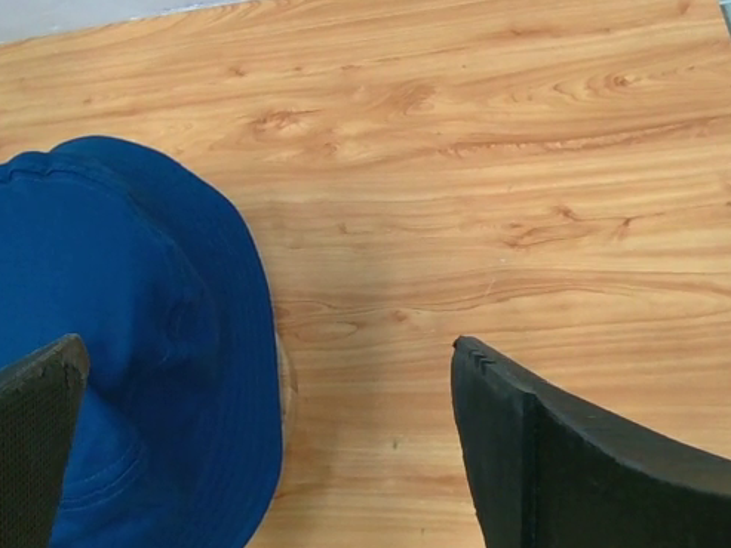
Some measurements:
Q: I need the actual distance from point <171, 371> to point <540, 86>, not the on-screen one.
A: 0.387 meters
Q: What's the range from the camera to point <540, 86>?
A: 0.520 meters
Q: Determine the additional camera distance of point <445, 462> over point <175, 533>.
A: 0.127 meters
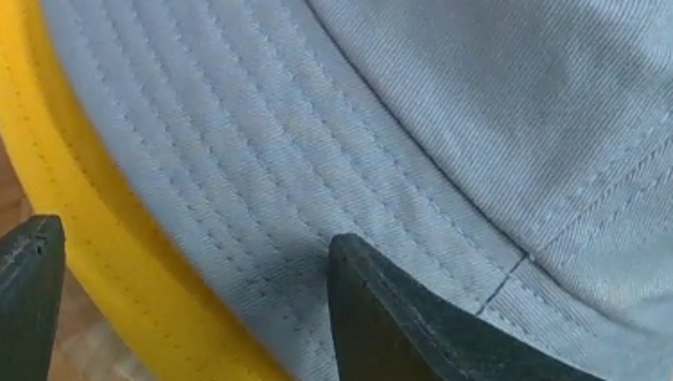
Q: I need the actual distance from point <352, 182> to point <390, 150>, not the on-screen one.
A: 0.009 meters
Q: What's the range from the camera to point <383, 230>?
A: 0.152 meters
